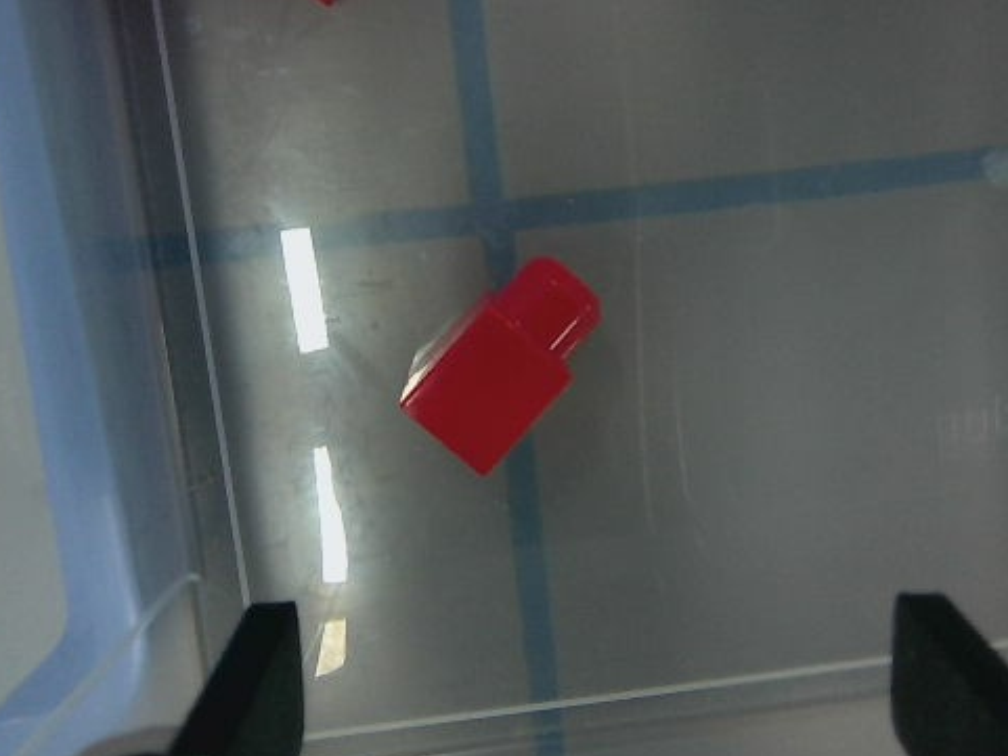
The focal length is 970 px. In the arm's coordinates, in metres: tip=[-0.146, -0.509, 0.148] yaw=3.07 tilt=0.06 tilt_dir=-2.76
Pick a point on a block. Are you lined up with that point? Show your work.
Block: at (499, 371)
Where the gripper would land: (535, 417)
Gap right in the picture ≈ -0.012 m
Gap up in the picture ≈ 0.022 m
Picture right, in the arm's axes = (cos(yaw), sin(yaw)) = (cos(3.07), sin(3.07)) = (-0.997, 0.072)
Picture up, in the arm's axes = (-sin(yaw), cos(yaw)) = (-0.072, -0.997)
Move = gap right × picture right + gap up × picture up = -0.012 × (-0.997, 0.072) + 0.022 × (-0.072, -0.997) = (0.010, -0.023) m
Target = tip + move = (-0.146, -0.509) + (0.010, -0.023) = (-0.136, -0.532) m
Distance to move = √(0.010² + (-0.023)²) = 0.025 m
Lined up (within 0.02 m)? 0.025 ≥ 0.02, so no
